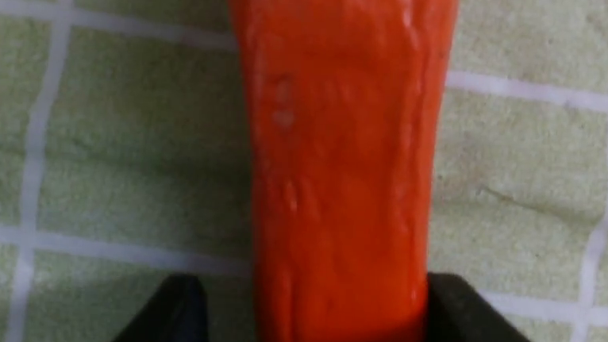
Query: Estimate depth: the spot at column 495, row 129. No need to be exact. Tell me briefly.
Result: 0.13 metres.
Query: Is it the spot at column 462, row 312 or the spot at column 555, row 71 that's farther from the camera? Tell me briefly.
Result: The spot at column 555, row 71 is more distant.
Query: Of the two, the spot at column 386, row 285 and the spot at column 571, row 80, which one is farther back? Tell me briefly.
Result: The farther one is the spot at column 571, row 80.
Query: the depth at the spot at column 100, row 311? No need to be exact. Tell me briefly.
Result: Close to 0.12 metres.
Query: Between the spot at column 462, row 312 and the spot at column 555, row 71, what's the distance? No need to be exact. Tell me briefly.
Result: My estimate is 0.05 metres.
